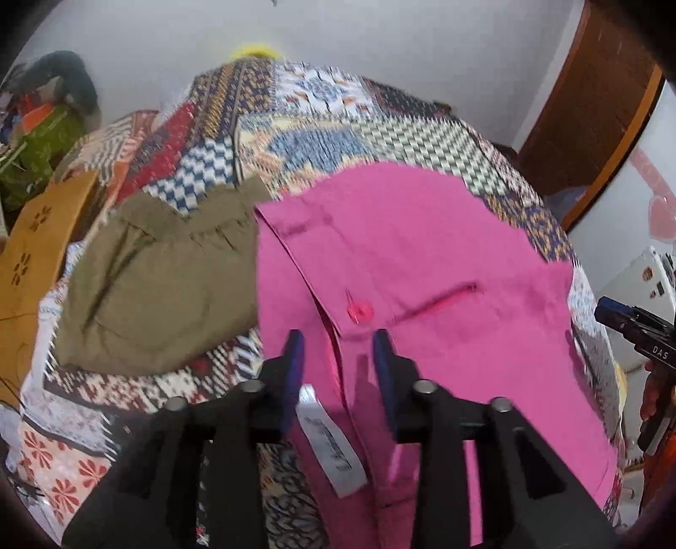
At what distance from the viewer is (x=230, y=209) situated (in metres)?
0.24

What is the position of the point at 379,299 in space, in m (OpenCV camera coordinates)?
(0.025, 0.017, 0.160)

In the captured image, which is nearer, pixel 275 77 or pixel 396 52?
pixel 275 77

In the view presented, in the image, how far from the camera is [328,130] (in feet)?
1.03

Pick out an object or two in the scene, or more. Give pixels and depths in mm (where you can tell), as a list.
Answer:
- pants (422, 254): 193 mm
- bedspread (296, 126)

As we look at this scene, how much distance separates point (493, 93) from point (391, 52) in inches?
34.59

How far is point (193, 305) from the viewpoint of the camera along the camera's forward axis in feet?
0.59

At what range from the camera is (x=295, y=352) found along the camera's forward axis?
0.10 m

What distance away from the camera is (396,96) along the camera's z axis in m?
0.46

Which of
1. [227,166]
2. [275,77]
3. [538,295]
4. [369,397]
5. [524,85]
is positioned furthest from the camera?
[524,85]

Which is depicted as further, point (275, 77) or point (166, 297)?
point (275, 77)

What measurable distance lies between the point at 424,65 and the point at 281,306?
1630mm

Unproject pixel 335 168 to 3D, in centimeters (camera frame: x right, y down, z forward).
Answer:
(-0.4, -11.8, 28.1)

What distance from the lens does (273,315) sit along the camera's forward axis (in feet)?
0.46

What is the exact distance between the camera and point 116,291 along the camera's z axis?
0.17 metres

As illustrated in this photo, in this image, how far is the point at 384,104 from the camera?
0.44m

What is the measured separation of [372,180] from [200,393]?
0.24 m

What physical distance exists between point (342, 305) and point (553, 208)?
5.931ft
